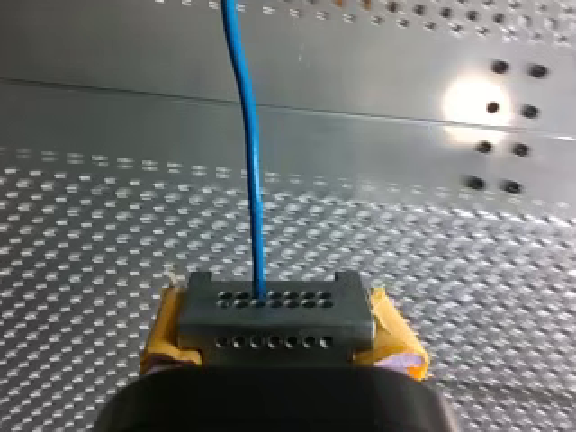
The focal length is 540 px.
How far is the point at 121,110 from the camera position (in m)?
0.42

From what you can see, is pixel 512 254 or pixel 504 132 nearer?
pixel 504 132

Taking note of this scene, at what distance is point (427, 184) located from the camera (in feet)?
1.47

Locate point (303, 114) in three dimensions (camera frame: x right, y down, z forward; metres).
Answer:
(0.012, -0.080, 0.429)

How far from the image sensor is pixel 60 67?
1.356 feet

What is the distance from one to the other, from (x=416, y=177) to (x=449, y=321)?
0.14 m

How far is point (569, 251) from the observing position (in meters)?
0.47

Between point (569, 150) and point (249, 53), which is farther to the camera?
point (569, 150)

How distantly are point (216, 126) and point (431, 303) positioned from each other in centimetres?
23.9

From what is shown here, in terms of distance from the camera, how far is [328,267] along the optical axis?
1.532ft

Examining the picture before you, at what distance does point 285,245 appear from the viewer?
46.0 cm

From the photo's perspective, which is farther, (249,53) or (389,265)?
(389,265)

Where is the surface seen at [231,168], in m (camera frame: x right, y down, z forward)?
(-0.046, -0.039, 0.439)

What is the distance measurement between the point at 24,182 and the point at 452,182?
35.0 centimetres

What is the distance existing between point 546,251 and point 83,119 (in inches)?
15.58

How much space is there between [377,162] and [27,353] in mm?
353

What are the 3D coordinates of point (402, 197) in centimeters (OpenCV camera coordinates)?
(9.4, -1.5, 45.1)

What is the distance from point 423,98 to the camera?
42.9 cm

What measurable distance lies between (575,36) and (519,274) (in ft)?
0.63

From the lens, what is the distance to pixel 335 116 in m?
0.43

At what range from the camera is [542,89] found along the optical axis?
0.43m
